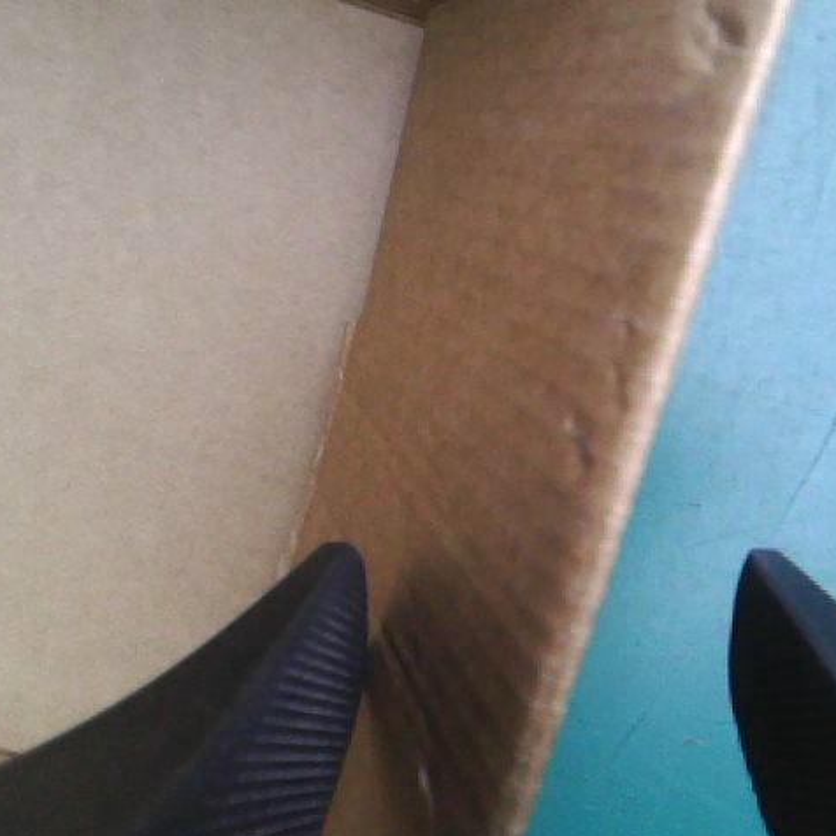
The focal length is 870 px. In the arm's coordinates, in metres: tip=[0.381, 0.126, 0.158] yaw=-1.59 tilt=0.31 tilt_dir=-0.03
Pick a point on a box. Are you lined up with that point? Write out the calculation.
Box: pixel (188, 157)
Where the gripper would land: (550, 608)
Offset right in the picture ≈ -0.077 m
Offset up in the picture ≈ 0.075 m
Picture right, in the arm's axes = (cos(yaw), sin(yaw)) = (cos(-1.59), sin(-1.59)) = (-0.019, -1.000)
Picture up, in the arm's axes = (-sin(yaw), cos(yaw)) = (1.000, -0.019)
Move = offset right × picture right + offset up × picture up = -0.077 × (-0.019, -1.000) + 0.075 × (1.000, -0.019) = (0.076, 0.076) m
Target = tip + move = (0.381, 0.126) + (0.076, 0.076) = (0.457, 0.202) m
Length of the move = √(0.076² + 0.076²) = 0.107 m
Lined up (within 0.02 m)? 0.107 ≥ 0.02, so no
